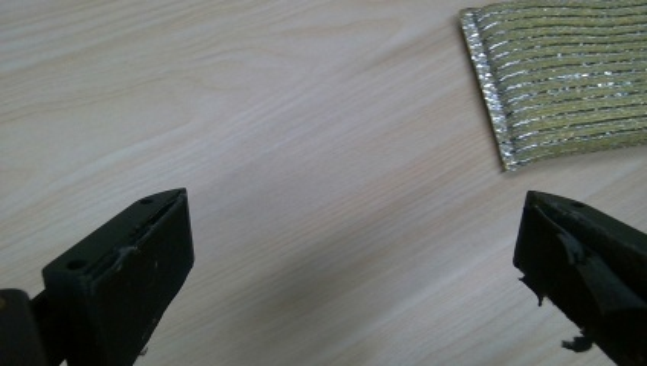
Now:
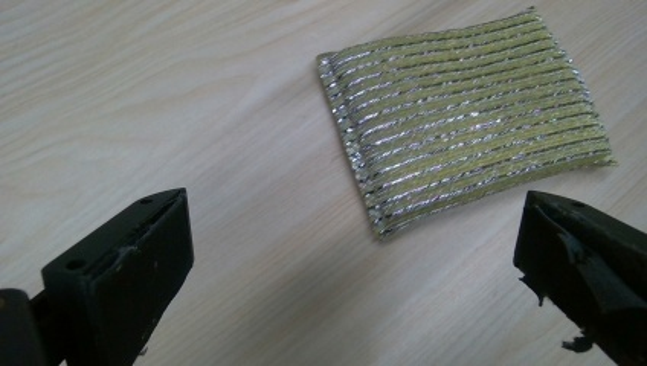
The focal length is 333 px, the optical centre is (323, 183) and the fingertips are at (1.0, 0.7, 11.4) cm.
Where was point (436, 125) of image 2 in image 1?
[572, 77]
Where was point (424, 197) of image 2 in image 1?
[557, 136]
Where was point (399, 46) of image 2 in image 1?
[540, 7]
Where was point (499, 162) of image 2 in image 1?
[626, 118]
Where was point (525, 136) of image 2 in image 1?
out of view
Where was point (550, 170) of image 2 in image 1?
out of view
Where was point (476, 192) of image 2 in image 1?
[603, 140]
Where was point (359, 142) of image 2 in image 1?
[497, 85]
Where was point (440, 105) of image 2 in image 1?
[576, 61]
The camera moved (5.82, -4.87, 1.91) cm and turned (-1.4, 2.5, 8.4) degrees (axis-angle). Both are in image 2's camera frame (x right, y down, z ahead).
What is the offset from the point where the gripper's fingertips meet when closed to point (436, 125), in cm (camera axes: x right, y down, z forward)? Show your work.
In image 1: (572, 77)
Lens distortion: small
Without the rotation = (572, 77) rotated by (1.4, -2.5, -8.4) degrees = (534, 38)
Parallax in x = 534 - 436 = 98 px
Pixels from centre = 534 - 323 = 211 px
Depth = (focal length × move right - pixels from centre × move ahead) / parallax = (333 × 5.82 - 211 × 1.91) / 98 = (1938.06 - 403.01) / 98 = 1535.05 / 98 = 15.7 cm
Right of the camera = (x - centre x) × depth / focal length = (436 - 323) × 15.7 / 333 = 5.3 cm
Down from the camera = (y - centre y) × depth / focal length = (125 - 183) × 15.7 / 333 = -2.7 cm
Offset = (right, down, depth) - fingertips = (5.3, -2.7, 15.7) - (1.0, 0.7, 11.4) = (4.3, -3.4, 4.3) cm
Between the fingers? no
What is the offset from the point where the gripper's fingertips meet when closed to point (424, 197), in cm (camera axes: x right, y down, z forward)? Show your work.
In image 1: (557, 136)
Lens distortion: small
Without the rotation = (557, 136) rotated by (1.4, -2.5, -8.4) degrees = (527, 97)
Parallax in x = 527 - 424 = 103 px
Pixels from centre = 527 - 323 = 204 px
Depth = (focal length × move right - pixels from centre × move ahead) / parallax = (333 × 5.82 - 204 × 1.91) / 103 = (1938.06 - 389.64) / 103 = 1548.42 / 103 = 15.0 cm
Right of the camera = (x - centre x) × depth / focal length = (424 - 323) × 15.0 / 333 = 4.5 cm
Down from the camera = (y - centre y) × depth / focal length = (197 - 183) × 15.0 / 333 = 0.6 cm
Offset = (right, down, depth) - fingertips = (4.5, 0.6, 15.0) - (1.0, 0.7, 11.4) = (3.5, -0.1, 3.6) cm
Between the fingers? no
